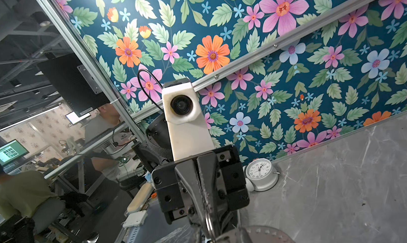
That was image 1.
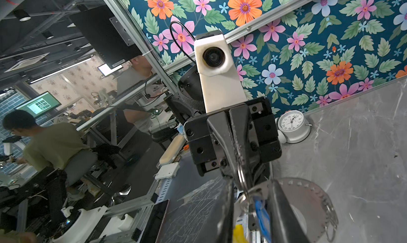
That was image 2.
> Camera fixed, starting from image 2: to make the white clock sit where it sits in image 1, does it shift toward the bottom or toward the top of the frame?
Toward the bottom
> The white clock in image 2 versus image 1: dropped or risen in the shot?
Risen
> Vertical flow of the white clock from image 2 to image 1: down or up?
Down
